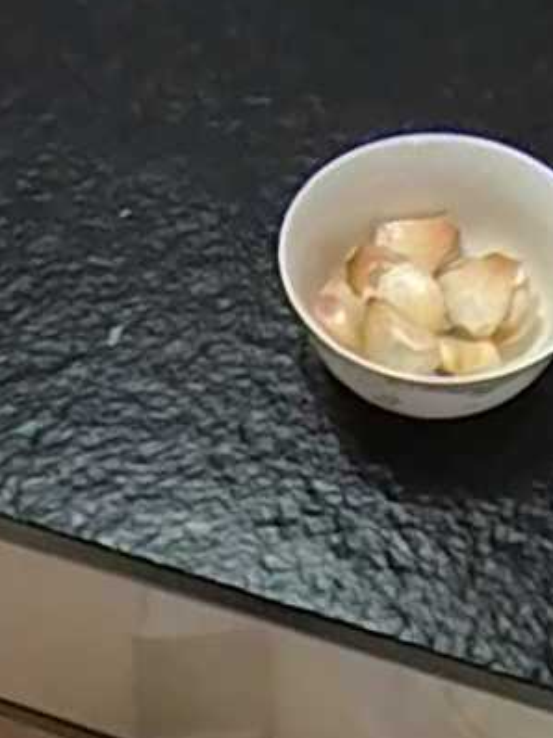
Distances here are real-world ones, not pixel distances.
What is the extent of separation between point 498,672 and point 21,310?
0.239 meters

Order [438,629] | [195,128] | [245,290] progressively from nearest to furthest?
1. [438,629]
2. [245,290]
3. [195,128]

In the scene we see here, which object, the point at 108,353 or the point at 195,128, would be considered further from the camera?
the point at 195,128

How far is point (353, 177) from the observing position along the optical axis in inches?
16.62

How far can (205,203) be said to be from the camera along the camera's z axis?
0.486 metres

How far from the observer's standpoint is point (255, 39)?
0.547 metres

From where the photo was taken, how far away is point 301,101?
52.0 cm

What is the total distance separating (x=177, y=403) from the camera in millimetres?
427

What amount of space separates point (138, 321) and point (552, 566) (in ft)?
0.625

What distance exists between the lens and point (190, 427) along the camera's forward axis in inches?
16.53

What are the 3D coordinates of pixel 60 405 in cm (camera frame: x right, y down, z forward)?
(-8.3, 1.4, 42.9)

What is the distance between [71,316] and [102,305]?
0.044 feet

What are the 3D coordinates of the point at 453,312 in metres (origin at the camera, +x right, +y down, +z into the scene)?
(0.066, -0.021, 0.404)

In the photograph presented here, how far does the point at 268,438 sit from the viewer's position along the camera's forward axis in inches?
16.26

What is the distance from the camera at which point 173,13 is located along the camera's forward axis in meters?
0.560

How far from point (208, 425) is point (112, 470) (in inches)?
1.55

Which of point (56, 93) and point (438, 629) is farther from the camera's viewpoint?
point (56, 93)

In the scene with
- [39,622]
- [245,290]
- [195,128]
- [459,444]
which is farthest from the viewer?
[39,622]

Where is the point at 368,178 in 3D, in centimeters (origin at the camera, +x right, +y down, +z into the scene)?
(3.6, -7.4, 42.4)

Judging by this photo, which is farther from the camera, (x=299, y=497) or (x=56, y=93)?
(x=56, y=93)

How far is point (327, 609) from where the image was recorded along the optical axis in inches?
14.66

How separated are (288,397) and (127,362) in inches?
2.64

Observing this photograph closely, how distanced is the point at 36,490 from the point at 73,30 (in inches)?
10.73
